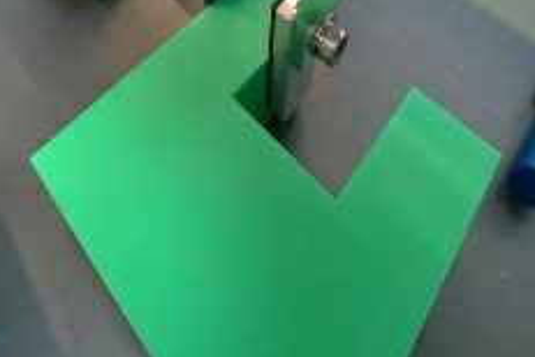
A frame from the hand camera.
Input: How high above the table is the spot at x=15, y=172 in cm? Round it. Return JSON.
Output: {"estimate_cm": 0}
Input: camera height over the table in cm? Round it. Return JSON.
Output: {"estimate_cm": 12}
